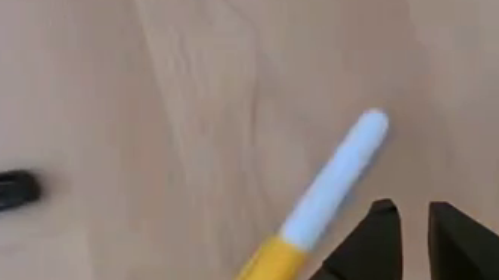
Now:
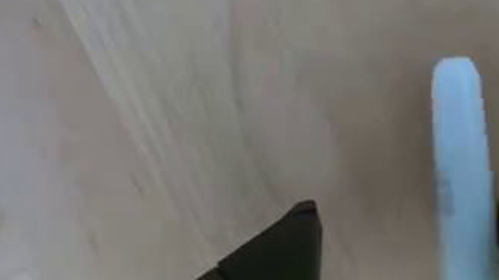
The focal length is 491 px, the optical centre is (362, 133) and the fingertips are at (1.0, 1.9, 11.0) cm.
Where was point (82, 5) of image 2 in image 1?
[162, 52]
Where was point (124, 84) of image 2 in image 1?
[179, 108]
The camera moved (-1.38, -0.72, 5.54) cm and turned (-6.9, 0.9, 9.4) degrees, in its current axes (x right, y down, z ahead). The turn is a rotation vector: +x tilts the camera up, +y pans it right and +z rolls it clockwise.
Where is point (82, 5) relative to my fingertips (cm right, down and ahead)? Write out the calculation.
Match in image 1: (162, 52)
Lens distortion: small
Corrected for the turn = (162, 52) rotated by (6.9, -0.9, -9.4) degrees = (132, 25)
Shift in x = 132 - 82 = 50 px
Pixels from centre = 132 - 362 = -230 px
Depth = (focal length · move right - pixels from centre · move ahead) / shift = (491 · (-1.38) - (-230) · 5.54) / 50 = (-677.58 - (-1274.2)) / 50 = 596.62 / 50 = 11.9 cm
Right of the camera = (x - centre x) · depth / focal length = (82 - 362) · 11.9 / 491 = -6.8 cm
Down from the camera = (y - centre y) · depth / focal length = (5 - 133) · 11.9 / 491 = -3.1 cm
From the fingertips = (right, down, depth) - fingertips = (-6.8, -3.1, 11.9) - (1.0, 1.9, 11.0) = (-7.8, -5.0, 0.9) cm
If I closed now, would that point be between the fingertips? no
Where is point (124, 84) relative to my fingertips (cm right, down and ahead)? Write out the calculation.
Match in image 1: (179, 108)
Lens distortion: small
Corrected for the turn = (179, 108) rotated by (6.9, -0.9, -9.4) degrees = (162, 80)
Shift in x = 162 - 124 = 38 px
Pixels from centre = 162 - 362 = -200 px
Depth = (focal length · move right - pixels from centre · move ahead) / shift = (491 · (-1.38) - (-200) · 5.54) / 38 = (-677.58 - (-1108)) / 38 = 430.42 / 38 = 11.3 cm
Right of the camera = (x - centre x) · depth / focal length = (124 - 362) · 11.3 / 491 = -5.5 cm
Down from the camera = (y - centre y) · depth / focal length = (84 - 133) · 11.3 / 491 = -1.1 cm
From the fingertips = (right, down, depth) - fingertips = (-5.5, -1.1, 11.3) - (1.0, 1.9, 11.0) = (-6.5, -3.0, 0.3) cm
If I closed now, would that point be between the fingertips? no
